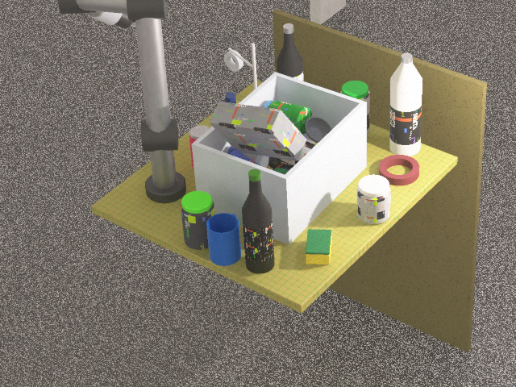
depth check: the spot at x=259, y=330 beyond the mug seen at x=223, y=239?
Yes.
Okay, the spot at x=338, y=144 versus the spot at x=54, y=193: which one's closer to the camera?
The spot at x=338, y=144.
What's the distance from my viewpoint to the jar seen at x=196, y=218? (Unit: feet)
12 feet.
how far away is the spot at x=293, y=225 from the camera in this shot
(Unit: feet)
12 feet.
